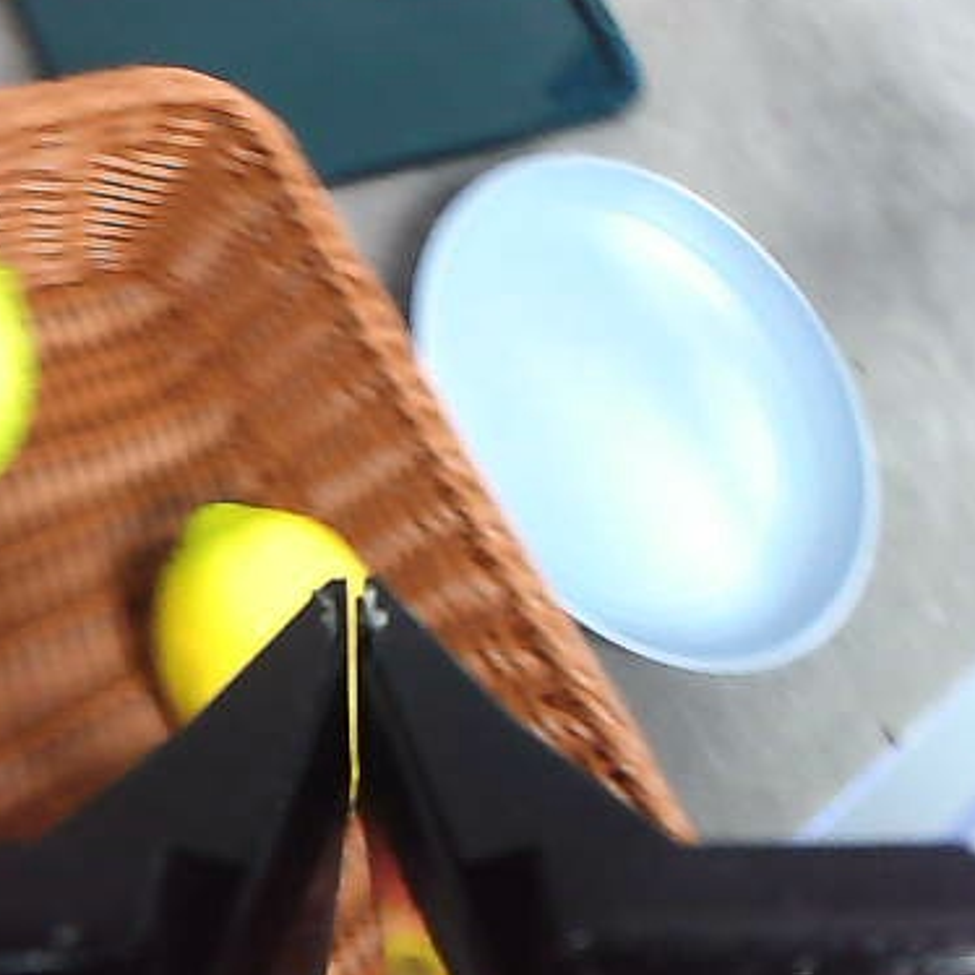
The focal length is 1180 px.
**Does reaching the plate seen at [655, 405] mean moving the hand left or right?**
Right

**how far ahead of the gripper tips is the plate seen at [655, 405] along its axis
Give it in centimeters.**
Roughly 31.1 cm

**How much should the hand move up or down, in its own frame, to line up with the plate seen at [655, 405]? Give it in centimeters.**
Down by 9.8 cm

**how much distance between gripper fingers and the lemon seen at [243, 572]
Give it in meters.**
Roughly 0.160 m

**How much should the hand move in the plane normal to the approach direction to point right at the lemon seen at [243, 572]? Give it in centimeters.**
Left by 2.7 cm, down by 7.4 cm

